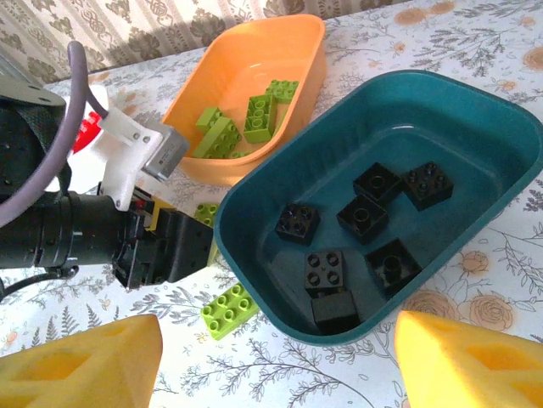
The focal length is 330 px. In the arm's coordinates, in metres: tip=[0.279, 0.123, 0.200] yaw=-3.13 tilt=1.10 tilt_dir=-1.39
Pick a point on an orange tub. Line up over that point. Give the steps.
Orange tub: pixel (255, 53)
Where the gripper would land: (361, 399)
Error right in the picture: about -0.070 m
Error up in the picture: about 0.420 m
Picture right, in the arm's axes = (cos(yaw), sin(yaw)) = (cos(-3.13), sin(-3.13)) = (-1.000, -0.012)
Picture up, in the arm's axes = (-sin(yaw), cos(yaw)) = (0.012, -1.000)
Move = error right * picture right + error up * picture up = -0.070 * (-1.000, -0.012) + 0.420 * (0.012, -1.000) = (0.075, -0.419) m
Goal = tip + move = (0.279, 0.123) + (0.075, -0.419) = (0.354, -0.296) m
Distance to move = sqrt(0.075^2 + (-0.419)^2) = 0.426 m
Lined up before the move (within 0.02 m)? 0.426 >= 0.02, so no
